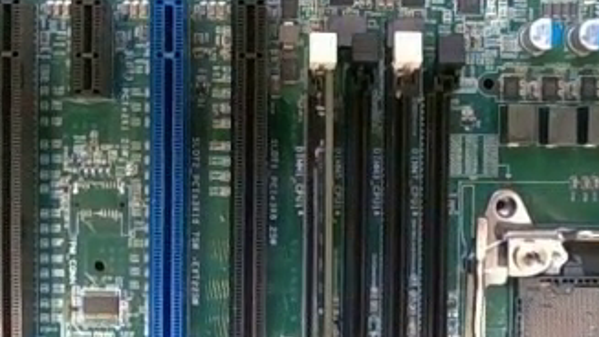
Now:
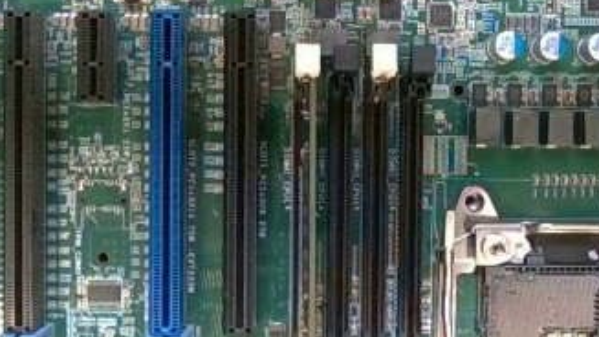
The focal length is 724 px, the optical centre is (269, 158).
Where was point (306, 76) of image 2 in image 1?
[321, 68]
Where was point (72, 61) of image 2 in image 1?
[66, 52]
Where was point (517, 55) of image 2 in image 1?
[554, 45]
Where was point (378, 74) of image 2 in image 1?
[400, 66]
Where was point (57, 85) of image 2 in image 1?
[50, 78]
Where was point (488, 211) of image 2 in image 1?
[520, 217]
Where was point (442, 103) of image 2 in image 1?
[470, 98]
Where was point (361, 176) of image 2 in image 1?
[382, 178]
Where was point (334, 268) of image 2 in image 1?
[352, 279]
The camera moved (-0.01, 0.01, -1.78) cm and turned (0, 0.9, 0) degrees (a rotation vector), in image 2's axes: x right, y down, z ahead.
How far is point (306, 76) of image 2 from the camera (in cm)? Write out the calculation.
Same point in image 1: (321, 68)
Lens distortion: small
Corrected for the turn = (321, 68) rotated by (0, -0.9, 0) degrees = (310, 68)
Shift in y = 68 - 76 = -8 px, too small to triangulate
Depth ≈ 19.4 cm
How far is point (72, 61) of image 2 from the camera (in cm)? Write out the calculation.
Same point in image 1: (66, 52)
Lens distortion: small
Corrected for the turn = (66, 52) rotated by (0, -0.9, 0) degrees = (54, 52)
Shift in x = 54 - 72 = -18 px
Pixels from centre = 54 - 269 = -215 px
Depth = (focal length × move right - pixels from centre × move ahead) / shift = (724 × (-0.01) - (-215) × (-1.78)) / (-18) = (-7.24 - 382.7) / (-18) = -389.94 / (-18) = 21.7 cm
